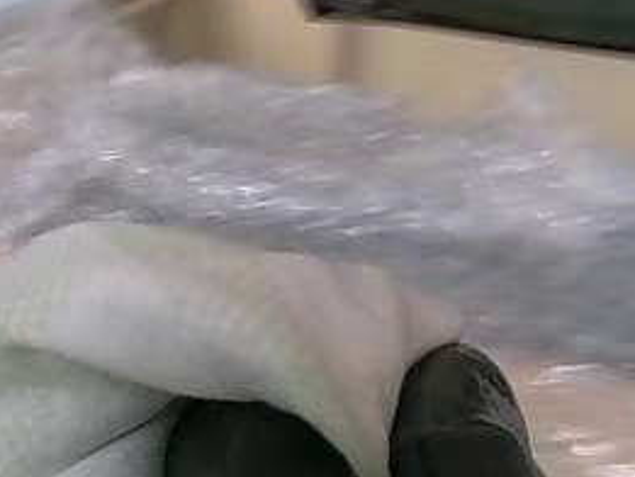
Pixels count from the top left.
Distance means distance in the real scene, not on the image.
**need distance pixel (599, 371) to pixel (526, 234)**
As the crow flies, pixel (599, 371) to pixel (526, 234) is 0.037m.

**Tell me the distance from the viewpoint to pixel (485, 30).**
The camera is separated from pixel (485, 30) by 0.566m.

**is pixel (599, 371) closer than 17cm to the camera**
no

